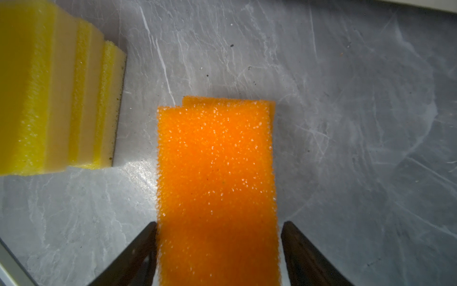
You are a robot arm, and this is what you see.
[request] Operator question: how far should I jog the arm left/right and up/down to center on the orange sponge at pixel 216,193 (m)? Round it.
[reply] 0.00 m to the left and 0.02 m up
